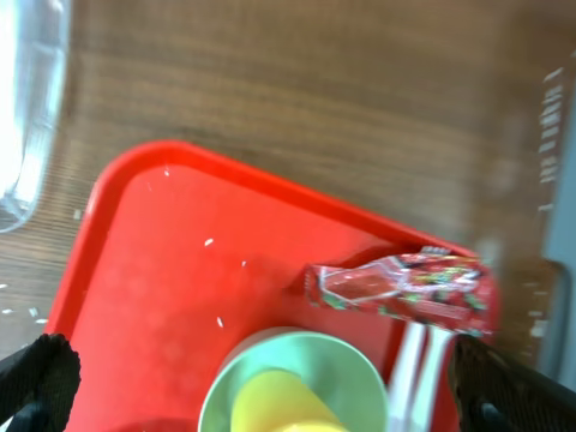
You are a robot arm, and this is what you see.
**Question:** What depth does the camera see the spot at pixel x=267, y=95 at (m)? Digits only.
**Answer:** 0.272

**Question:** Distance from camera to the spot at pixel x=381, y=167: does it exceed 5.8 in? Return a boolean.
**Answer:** True

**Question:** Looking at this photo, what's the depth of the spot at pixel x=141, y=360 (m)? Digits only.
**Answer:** 0.258

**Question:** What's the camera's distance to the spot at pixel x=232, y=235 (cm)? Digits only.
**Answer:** 26.8

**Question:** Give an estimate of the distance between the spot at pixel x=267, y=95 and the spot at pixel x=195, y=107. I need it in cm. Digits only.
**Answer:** 5.1

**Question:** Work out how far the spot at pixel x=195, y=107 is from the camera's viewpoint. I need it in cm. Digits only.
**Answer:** 26.1

